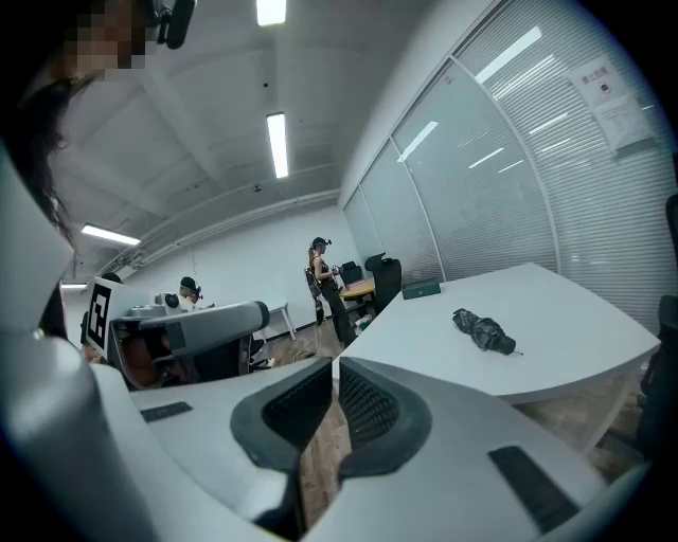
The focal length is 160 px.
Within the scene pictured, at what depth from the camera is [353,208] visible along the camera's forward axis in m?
2.946

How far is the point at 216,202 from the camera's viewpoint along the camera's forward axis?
2800mm

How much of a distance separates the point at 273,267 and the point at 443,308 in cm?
308.7

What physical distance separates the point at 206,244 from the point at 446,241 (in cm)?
418.0

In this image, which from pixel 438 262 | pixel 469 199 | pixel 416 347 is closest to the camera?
pixel 416 347

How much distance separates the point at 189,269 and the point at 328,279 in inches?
125.01

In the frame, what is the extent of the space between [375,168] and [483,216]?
1543 millimetres

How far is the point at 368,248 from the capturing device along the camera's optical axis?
295.5 centimetres

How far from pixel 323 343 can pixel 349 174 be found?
2879 millimetres

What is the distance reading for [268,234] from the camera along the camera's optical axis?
3.154m

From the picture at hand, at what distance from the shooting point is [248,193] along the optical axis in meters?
2.963

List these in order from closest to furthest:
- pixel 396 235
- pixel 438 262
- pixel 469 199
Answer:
pixel 469 199
pixel 438 262
pixel 396 235

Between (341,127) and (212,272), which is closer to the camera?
(341,127)

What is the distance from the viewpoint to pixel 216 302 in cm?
283.2

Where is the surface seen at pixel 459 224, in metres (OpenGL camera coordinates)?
(1.058, 0.420, -1.184)

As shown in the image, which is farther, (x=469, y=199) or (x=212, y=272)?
(x=212, y=272)

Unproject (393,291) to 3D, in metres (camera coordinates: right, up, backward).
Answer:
(0.484, -0.169, -1.370)

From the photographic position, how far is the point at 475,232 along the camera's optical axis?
1.061 metres

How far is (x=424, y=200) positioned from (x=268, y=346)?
3.391 m

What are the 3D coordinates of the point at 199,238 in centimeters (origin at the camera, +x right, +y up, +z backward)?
(-270.6, 66.2, -250.8)

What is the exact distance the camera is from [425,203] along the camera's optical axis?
1454mm

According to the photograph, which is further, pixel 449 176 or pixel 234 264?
pixel 234 264

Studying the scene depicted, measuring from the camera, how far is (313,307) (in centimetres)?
327.6
